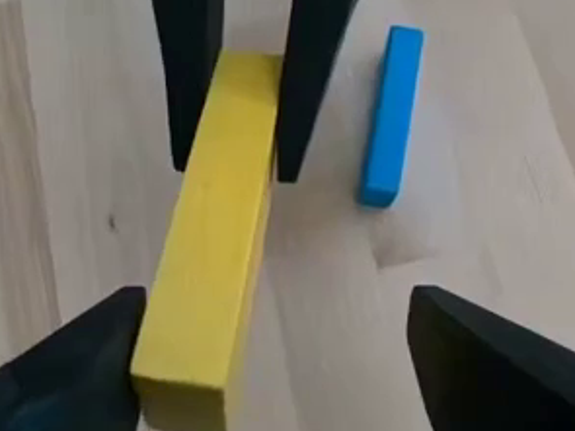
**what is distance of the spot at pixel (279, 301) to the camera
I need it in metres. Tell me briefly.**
The spot at pixel (279, 301) appears at a camera distance of 0.273 m.

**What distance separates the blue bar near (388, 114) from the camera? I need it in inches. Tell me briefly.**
The range from the camera to the blue bar near (388, 114) is 10.7 in.

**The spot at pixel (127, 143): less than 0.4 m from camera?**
yes

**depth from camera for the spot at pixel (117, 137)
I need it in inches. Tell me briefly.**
The camera sees the spot at pixel (117, 137) at a depth of 11.5 in.

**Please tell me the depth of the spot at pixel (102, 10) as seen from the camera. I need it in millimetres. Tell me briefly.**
The camera sees the spot at pixel (102, 10) at a depth of 308 mm.

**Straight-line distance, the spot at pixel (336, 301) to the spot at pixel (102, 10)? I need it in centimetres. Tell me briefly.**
Between the spot at pixel (336, 301) and the spot at pixel (102, 10), the distance is 18.3 cm.

